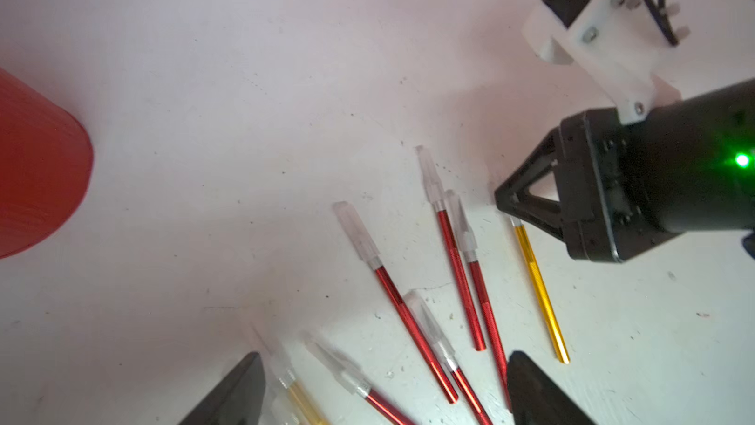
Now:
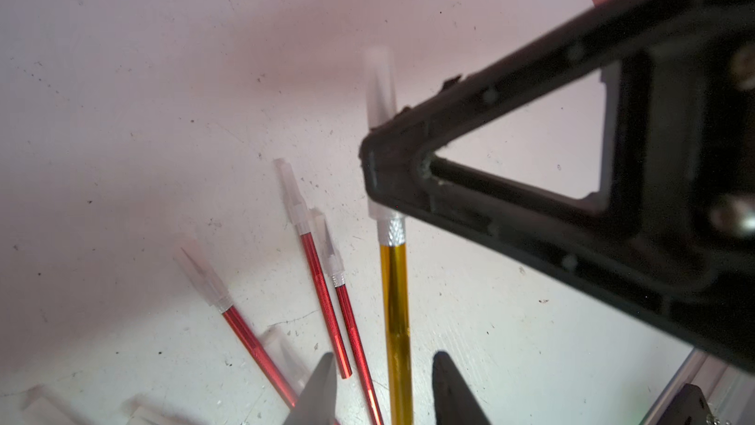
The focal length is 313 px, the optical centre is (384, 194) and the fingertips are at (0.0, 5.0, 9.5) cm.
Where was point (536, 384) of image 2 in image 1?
[699, 410]
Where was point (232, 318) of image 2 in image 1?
[382, 275]
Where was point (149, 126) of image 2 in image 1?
[322, 118]
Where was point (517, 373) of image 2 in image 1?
[672, 391]
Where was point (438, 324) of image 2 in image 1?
[573, 318]
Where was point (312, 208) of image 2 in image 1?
[447, 190]
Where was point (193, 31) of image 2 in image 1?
[353, 46]
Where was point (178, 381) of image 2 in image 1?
[339, 323]
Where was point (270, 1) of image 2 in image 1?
[409, 19]
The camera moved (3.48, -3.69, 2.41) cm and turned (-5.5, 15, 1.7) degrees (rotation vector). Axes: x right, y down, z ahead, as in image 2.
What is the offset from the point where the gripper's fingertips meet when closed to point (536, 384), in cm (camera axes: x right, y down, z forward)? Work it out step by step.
Match in image 1: (699, 410)
Lens distortion: small
Without the rotation = (699, 410) rotated by (5.5, -15, -1.7) degrees = (560, 329)
Parallax in y = 329 - 384 = -55 px
Pixels from centre = 329 - 194 = 135 px
Depth = (focal length · move down - pixels from centre · move ahead) / parallax = (313 · (-3.69) - 135 · 2.41) / (-55) = (-1154.97 - 325.35) / (-55) = -1480.32 / (-55) = 26.9 cm
Right of the camera ≈ 13.1 cm
Down from the camera ≈ 15.3 cm
From the fingertips = (right, down, depth) - fingertips = (13.1, 15.3, 26.9) - (0.0, 5.0, 9.5) = (13.1, 10.3, 17.4) cm
Is that point where the fingertips would close? no
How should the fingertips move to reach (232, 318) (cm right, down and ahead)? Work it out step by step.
Match in image 1: (382, 275)
Lens distortion: small
Without the rotation = (382, 275) rotated by (5.5, -15, -1.7) degrees = (301, 247)
Parallax in y = 247 - 318 = -71 px
Pixels from centre = 247 - 194 = 53 px
Depth = (focal length · move down - pixels from centre · move ahead) / parallax = (313 · (-3.69) - 53 · 2.41) / (-71) = (-1154.97 - 127.73) / (-71) = -1282.7 / (-71) = 18.1 cm
Right of the camera ≈ -8.7 cm
Down from the camera ≈ 6.7 cm
From the fingertips = (right, down, depth) - fingertips = (-8.7, 6.7, 18.1) - (0.0, 5.0, 9.5) = (-8.7, 1.7, 8.6) cm
Is that point where the fingertips would close? no
